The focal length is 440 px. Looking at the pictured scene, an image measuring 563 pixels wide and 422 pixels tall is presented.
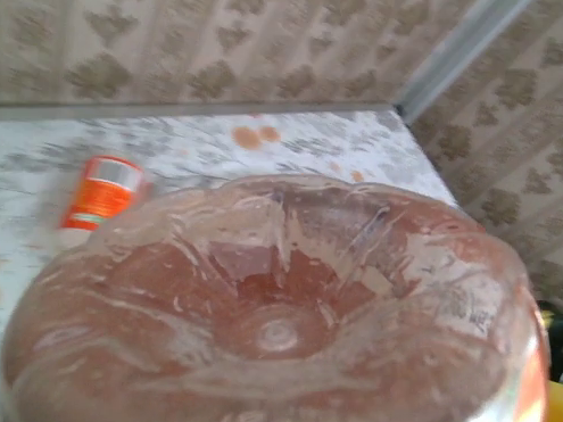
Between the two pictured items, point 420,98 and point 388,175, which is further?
point 420,98

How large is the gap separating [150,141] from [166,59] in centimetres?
9.7

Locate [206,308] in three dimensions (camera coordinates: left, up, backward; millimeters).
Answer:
(12, -15, -70)

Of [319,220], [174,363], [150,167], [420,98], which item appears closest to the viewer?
[174,363]

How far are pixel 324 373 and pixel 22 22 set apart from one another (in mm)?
457

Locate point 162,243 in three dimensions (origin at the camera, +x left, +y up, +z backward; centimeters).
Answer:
(2.1, -0.6, -7.9)

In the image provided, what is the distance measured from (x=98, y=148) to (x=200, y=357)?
0.454 metres

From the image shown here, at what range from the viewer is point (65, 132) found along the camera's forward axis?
461 millimetres

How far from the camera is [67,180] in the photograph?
434 millimetres

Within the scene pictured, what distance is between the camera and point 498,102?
0.720 meters

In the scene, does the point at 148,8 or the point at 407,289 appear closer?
the point at 407,289

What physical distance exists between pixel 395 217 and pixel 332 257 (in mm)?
15

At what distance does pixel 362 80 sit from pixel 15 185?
0.537m

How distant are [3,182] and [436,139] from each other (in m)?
0.697

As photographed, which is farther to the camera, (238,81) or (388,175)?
(388,175)

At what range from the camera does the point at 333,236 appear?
0.081m

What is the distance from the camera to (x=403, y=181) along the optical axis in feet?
2.263

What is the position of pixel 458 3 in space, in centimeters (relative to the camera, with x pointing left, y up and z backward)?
(-27.1, 31.6, -66.5)

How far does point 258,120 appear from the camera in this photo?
24.05 inches

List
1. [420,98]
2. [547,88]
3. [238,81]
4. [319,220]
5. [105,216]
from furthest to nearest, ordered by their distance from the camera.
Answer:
[420,98] → [547,88] → [238,81] → [105,216] → [319,220]

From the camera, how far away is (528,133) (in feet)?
2.262

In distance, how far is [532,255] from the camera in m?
0.712

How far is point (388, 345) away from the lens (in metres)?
0.061
